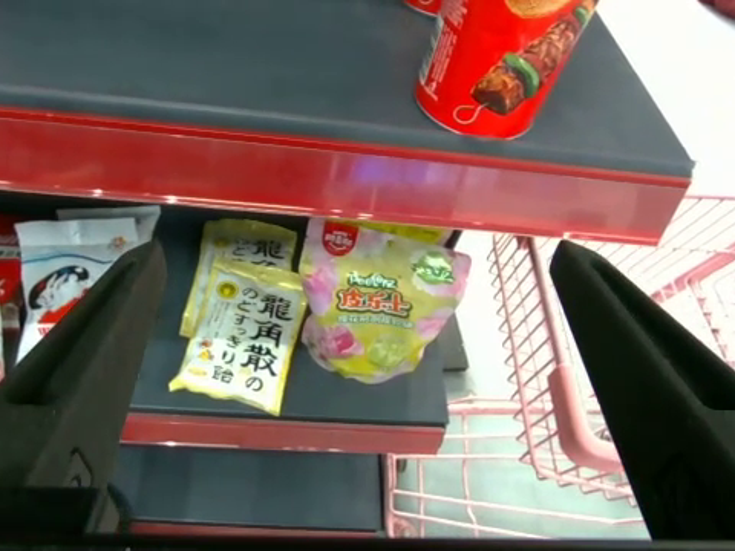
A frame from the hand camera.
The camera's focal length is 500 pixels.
Which one is more in the foreground, the spot at pixel <103, 121> or the spot at pixel <303, 420>?
A) the spot at pixel <303, 420>
B) the spot at pixel <103, 121>
Answer:
B)
Depth estimate for the spot at pixel <121, 39>, please.
A) 0.267 m
B) 0.138 m
Answer:
A)
Quick check: how far is the spot at pixel <103, 121> from the spot at pixel <121, 39>?
A) 0.020 m
B) 0.037 m
C) 0.068 m
Answer:
C)
How far away from the viewer does the spot at pixel <196, 149> sit?
A) 0.243 m
B) 1.031 m
C) 0.501 m
Answer:
A)
Estimate depth: the spot at pixel <362, 92>.
A) 0.274 m
B) 0.166 m
C) 0.100 m
D) 0.061 m
Answer:
A)
Quick one: depth of the spot at pixel <368, 213>?
A) 0.538 m
B) 0.275 m
Answer:
B)
